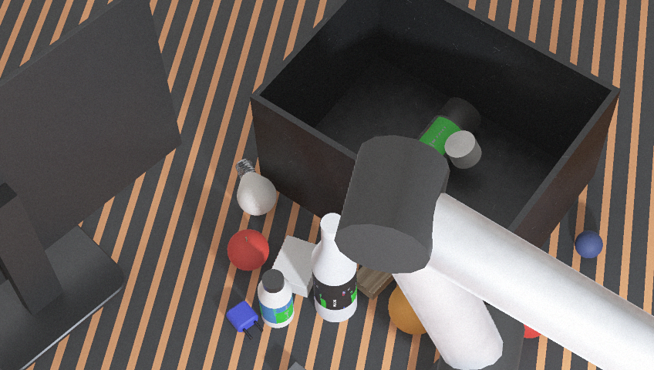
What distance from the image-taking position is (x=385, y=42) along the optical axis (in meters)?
1.90

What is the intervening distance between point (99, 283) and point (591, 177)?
741mm

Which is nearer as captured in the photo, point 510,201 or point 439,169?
point 439,169

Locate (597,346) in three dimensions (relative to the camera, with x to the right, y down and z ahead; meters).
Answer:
(0.277, 0.166, 1.246)

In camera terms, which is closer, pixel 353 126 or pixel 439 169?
pixel 439 169

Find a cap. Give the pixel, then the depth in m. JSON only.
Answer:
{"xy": [463, 149], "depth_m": 1.755}

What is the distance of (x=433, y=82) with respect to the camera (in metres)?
1.90

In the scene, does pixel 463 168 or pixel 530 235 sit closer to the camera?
pixel 530 235

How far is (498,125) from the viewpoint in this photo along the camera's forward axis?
1869 mm

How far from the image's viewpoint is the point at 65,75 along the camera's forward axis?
4.808 ft

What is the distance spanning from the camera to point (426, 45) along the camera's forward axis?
1.83 metres

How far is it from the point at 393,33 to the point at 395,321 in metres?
0.47

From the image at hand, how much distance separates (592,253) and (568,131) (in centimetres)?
18.3

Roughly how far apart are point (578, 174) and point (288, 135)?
0.41m

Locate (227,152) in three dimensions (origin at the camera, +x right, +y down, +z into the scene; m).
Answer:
(-0.153, -0.050, 1.860)

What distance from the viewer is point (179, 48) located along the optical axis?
1.97 m

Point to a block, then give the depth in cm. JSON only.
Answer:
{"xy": [372, 281], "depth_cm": 171.7}

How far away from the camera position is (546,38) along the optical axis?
1957mm

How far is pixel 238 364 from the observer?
167.9 centimetres
